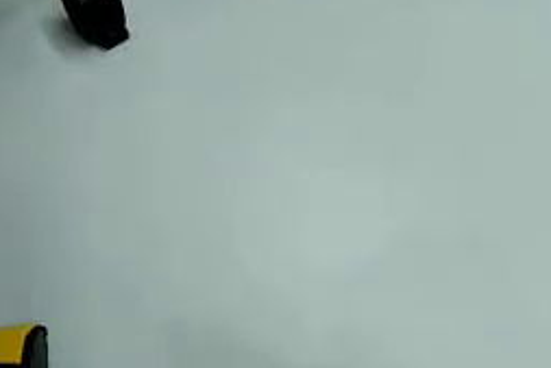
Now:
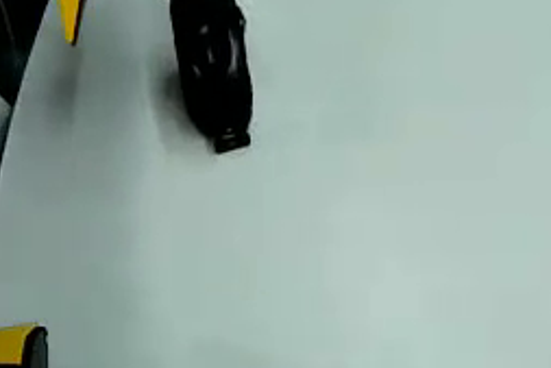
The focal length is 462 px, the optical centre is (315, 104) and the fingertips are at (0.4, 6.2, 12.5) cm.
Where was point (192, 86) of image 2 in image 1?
[77, 12]
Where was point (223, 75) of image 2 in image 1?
out of view
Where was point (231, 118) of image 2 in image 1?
[111, 24]
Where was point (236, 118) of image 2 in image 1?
[114, 22]
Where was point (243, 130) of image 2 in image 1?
[122, 28]
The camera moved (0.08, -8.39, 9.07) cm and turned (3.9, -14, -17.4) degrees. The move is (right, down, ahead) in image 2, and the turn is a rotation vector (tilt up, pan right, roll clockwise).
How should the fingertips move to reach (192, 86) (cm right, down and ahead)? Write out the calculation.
In image 1: (77, 12)
Lens distortion: too large to triangulate
Depth ≈ 30.2 cm
Right of the camera ≈ -8.2 cm
Down from the camera ≈ -1.2 cm
From the fingertips = (right, down, depth) - fingertips = (-8.2, -1.2, 30.2) - (0.4, 6.2, 12.5) = (-8.6, -7.4, 17.7) cm
Is that point where the fingertips would close? no
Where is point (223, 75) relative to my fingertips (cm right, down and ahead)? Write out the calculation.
In image 1: out of view, so can't triangulate
Depth ≈ 29.5 cm
Right of the camera = (x - centre x) * depth / focal length = (223 - 315) * 29.5 / 462 = -5.9 cm
Down from the camera = (y - centre y) * depth / focal length = (75 - 104) * 29.5 / 462 = -1.9 cm
From the fingertips = (right, down, depth) - fingertips = (-5.9, -1.9, 29.5) - (0.4, 6.2, 12.5) = (-6.3, -8.1, 17.0) cm
Is that point where the fingertips would close? no
